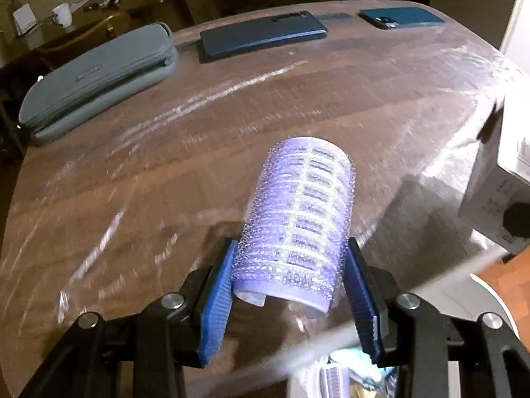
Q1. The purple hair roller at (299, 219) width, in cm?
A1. roughly 4.1 cm

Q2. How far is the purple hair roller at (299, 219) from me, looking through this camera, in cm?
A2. It's 10.7 cm away.

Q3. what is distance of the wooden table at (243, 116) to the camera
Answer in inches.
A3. Estimated at 10.1 in.

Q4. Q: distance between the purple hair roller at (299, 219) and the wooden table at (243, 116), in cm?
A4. Around 17.2 cm, point to point.

